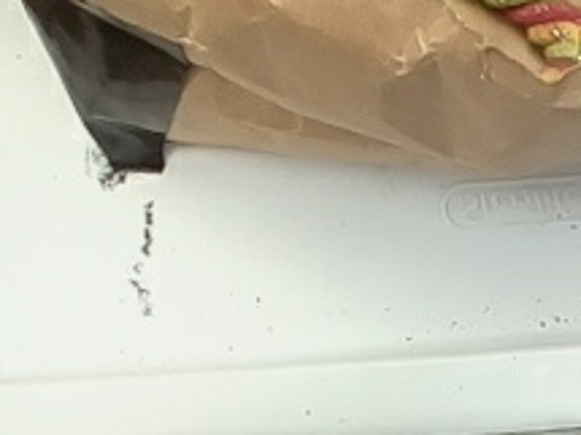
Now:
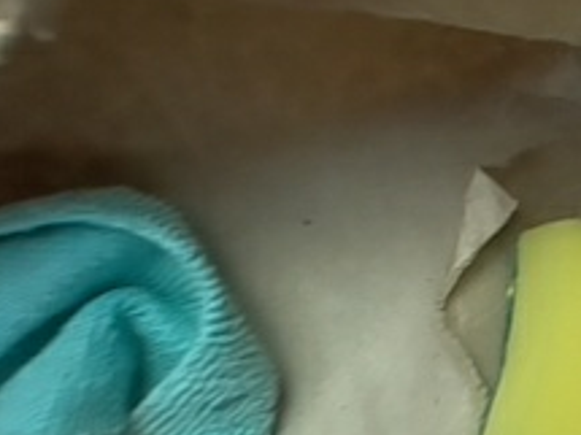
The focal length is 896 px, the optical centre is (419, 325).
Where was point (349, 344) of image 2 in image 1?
out of view
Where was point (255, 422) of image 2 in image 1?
out of view
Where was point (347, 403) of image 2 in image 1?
out of view
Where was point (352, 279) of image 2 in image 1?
out of view
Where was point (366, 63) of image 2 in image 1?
out of view
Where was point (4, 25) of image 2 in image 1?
out of view
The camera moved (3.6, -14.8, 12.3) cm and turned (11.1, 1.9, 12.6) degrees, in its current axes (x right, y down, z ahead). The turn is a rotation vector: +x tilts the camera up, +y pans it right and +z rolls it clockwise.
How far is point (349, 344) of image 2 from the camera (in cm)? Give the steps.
In image 1: out of view, so can't triangulate
Depth ≈ 20.4 cm
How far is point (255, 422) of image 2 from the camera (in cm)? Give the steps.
In image 1: out of view, so can't triangulate
Depth ≈ 19.0 cm
